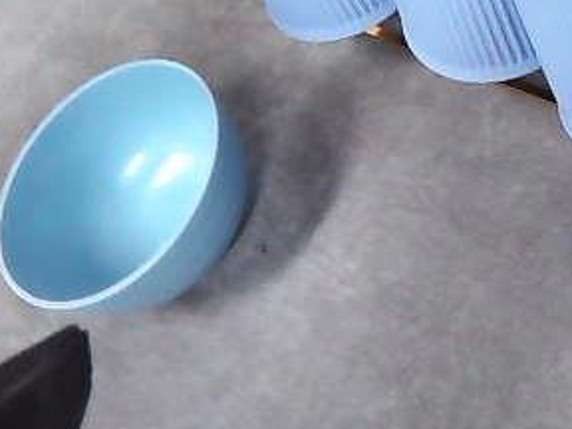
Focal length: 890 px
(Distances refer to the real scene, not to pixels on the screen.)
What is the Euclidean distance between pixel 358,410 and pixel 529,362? approx. 0.069 m
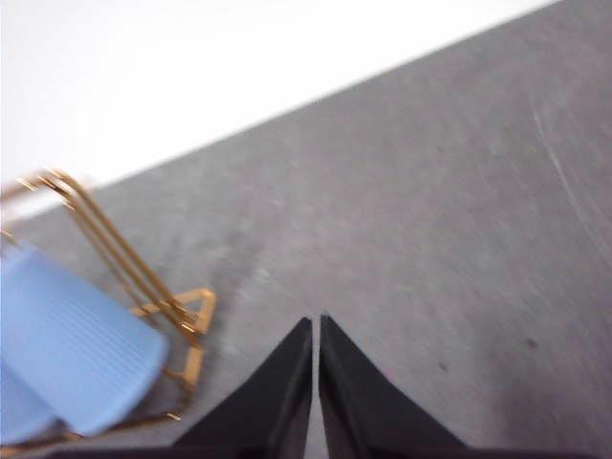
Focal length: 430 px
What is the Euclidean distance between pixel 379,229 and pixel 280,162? approx. 0.225 m
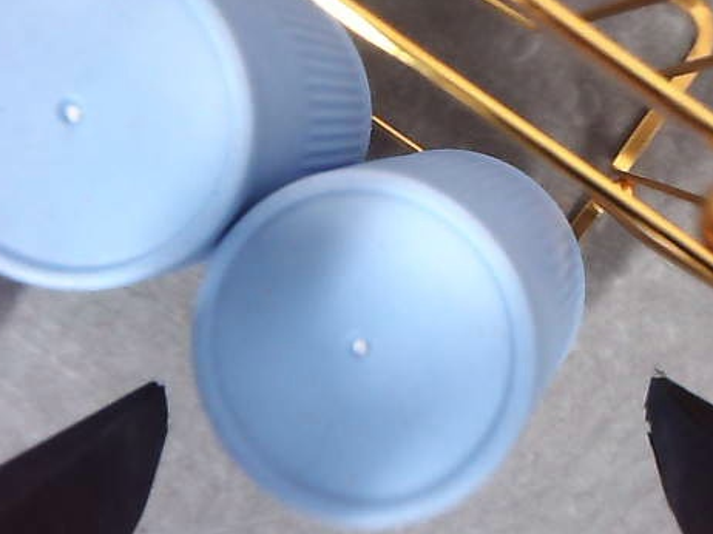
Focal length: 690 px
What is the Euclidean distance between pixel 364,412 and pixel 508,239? approx. 0.038 m
